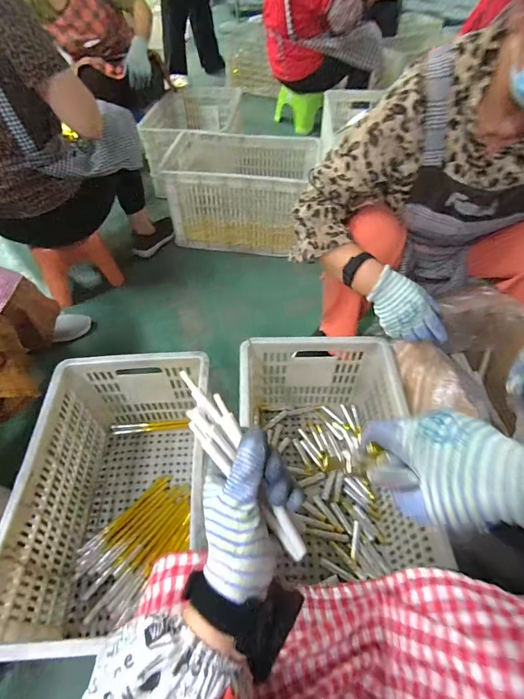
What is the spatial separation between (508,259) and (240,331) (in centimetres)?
73.8

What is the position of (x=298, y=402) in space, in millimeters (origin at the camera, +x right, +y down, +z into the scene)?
(93, 137, 929)

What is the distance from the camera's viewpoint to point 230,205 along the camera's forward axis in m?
1.26

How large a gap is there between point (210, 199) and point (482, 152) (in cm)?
86.3

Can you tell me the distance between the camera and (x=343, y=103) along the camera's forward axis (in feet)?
5.55

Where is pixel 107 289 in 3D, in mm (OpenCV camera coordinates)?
(-543, -209, 1273)

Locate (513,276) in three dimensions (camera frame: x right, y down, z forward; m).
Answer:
(0.536, -0.155, 0.775)

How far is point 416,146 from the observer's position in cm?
60.9

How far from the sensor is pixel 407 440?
298 millimetres

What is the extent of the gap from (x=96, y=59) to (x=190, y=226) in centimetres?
83.9

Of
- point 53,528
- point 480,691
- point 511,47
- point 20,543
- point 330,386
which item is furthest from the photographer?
point 330,386

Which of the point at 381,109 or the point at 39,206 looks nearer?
the point at 381,109

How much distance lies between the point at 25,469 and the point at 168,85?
176.1 centimetres

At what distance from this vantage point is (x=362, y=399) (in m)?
0.88

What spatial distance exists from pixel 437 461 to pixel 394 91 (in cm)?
60.9

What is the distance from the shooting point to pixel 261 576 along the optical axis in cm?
28.3

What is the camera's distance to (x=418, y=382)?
2.300 feet

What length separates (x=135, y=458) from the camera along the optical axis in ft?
2.84

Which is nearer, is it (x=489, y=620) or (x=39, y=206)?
(x=489, y=620)

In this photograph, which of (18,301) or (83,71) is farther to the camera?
(83,71)

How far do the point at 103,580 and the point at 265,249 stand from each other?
1102 millimetres

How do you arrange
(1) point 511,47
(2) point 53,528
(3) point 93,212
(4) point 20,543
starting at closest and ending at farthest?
(1) point 511,47
(4) point 20,543
(2) point 53,528
(3) point 93,212

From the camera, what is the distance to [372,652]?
1.232 ft
